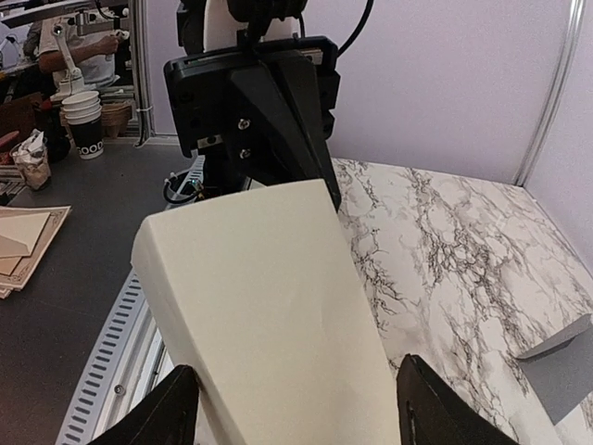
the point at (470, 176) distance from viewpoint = 77 centimeters
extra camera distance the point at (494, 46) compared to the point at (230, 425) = 48 centimeters
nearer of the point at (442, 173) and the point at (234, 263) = The point at (234, 263)
